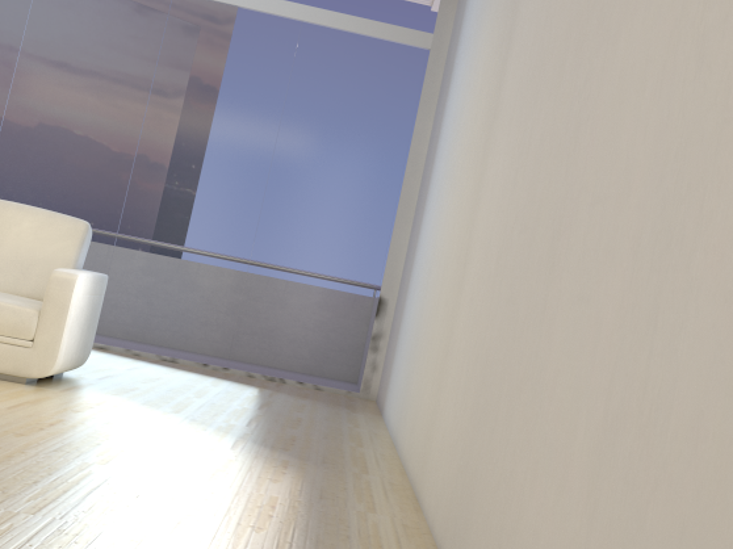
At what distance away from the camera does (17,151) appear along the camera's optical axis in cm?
893

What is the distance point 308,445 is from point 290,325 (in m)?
3.55

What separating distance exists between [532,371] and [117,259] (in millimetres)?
6763

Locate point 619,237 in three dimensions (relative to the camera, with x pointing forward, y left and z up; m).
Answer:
(1.96, -0.43, 0.06)

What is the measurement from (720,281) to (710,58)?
1.30 ft

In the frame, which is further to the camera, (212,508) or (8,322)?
(8,322)

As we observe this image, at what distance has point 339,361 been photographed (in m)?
8.95

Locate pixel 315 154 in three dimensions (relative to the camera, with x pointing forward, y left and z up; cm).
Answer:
(898, 38, 92)

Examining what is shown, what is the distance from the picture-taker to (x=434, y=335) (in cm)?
512

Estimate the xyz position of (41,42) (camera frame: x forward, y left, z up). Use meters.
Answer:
(8.95, 2.43, 1.75)

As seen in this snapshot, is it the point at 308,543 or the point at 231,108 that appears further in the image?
the point at 231,108

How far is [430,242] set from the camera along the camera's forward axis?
6.56 m

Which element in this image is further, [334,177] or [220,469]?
[334,177]

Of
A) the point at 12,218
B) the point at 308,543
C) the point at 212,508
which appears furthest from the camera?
the point at 12,218

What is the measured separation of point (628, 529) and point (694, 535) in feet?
0.89

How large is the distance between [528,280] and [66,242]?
4067mm

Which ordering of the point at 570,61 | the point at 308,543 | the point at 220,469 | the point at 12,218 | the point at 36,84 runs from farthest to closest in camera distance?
the point at 36,84
the point at 12,218
the point at 220,469
the point at 308,543
the point at 570,61

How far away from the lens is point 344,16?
899cm

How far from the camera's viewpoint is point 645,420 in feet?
5.23

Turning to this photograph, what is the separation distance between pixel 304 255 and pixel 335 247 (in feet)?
0.80

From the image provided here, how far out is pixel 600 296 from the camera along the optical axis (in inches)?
79.4

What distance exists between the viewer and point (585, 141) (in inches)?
96.5

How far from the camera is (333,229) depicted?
897cm
